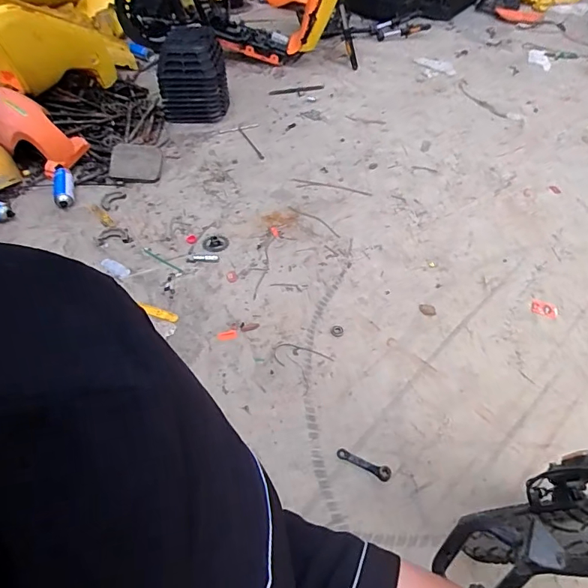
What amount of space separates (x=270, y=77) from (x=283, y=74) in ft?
0.253

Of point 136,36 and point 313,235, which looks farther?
point 136,36

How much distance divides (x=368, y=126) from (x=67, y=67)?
125.1 cm

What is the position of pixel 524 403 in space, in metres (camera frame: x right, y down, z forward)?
(0.581, 0.275, 1.102)

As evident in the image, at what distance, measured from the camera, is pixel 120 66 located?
6.969 ft

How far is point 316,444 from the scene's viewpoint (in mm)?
1013

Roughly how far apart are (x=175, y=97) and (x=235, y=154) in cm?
37.3

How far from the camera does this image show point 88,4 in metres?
2.234

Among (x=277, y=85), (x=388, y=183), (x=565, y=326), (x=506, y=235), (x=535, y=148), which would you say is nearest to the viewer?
(x=565, y=326)

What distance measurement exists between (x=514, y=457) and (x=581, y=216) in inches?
40.53

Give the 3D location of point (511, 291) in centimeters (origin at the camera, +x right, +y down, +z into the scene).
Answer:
(66.5, -0.8, 134.1)

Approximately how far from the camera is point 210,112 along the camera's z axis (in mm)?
1894

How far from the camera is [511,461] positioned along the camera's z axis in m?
0.992

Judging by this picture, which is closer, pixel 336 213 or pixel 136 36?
pixel 336 213

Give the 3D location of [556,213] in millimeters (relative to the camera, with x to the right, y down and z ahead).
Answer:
(958, -294, 1595)

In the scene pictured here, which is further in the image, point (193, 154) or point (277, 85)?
point (277, 85)

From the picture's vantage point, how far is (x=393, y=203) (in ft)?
5.317

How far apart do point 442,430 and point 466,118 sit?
1562 millimetres

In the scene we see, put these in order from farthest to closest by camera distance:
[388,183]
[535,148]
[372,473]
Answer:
[535,148] → [388,183] → [372,473]

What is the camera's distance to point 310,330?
4.038 feet

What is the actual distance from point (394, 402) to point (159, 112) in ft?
5.087

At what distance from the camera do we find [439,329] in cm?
123.9

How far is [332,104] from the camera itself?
2.092 meters
